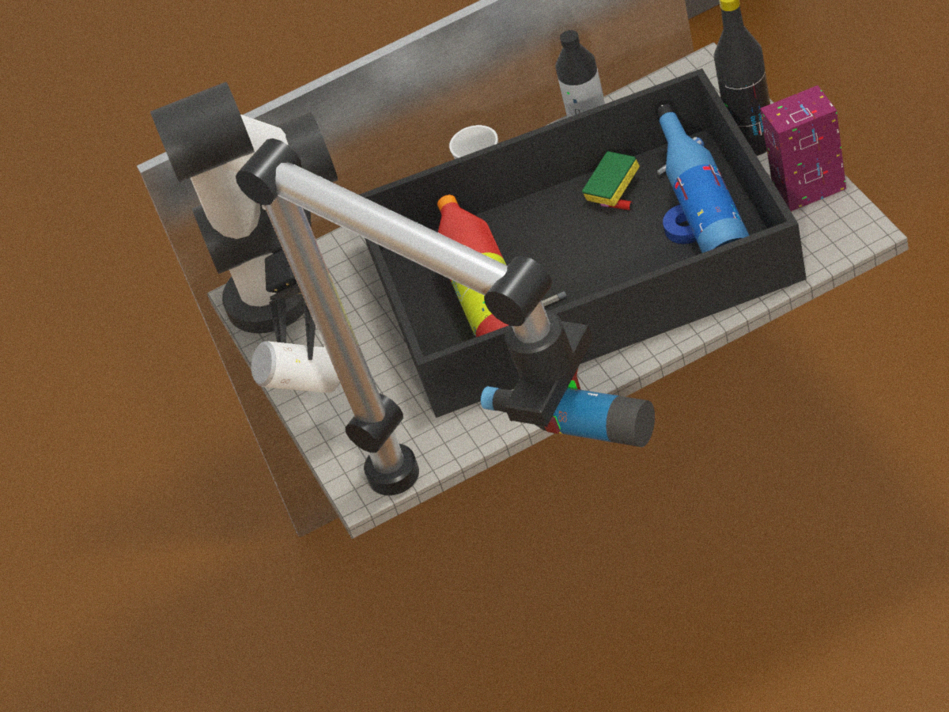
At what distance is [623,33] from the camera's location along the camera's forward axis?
153.00 inches

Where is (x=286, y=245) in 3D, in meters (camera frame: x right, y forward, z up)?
(-0.247, 2.959, 0.145)

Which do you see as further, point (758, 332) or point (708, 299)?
point (758, 332)

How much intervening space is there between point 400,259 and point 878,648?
1.07m

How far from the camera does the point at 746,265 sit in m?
3.36

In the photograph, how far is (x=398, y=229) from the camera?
2.80 m

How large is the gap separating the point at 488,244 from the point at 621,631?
0.89 m

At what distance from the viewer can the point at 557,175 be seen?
3.66 metres

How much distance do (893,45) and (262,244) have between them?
195.0cm

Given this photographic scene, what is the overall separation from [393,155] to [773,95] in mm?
1323

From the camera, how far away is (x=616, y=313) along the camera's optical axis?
3348mm

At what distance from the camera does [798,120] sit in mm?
3408

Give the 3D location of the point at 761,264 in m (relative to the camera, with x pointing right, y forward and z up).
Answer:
(0.430, 3.368, 0.137)

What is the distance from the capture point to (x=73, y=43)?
5526mm

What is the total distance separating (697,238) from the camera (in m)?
3.45

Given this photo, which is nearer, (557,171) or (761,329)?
(557,171)

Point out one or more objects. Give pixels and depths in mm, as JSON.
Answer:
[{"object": "can", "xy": [293, 368], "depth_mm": 3252}, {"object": "bottle", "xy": [592, 415], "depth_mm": 2864}]
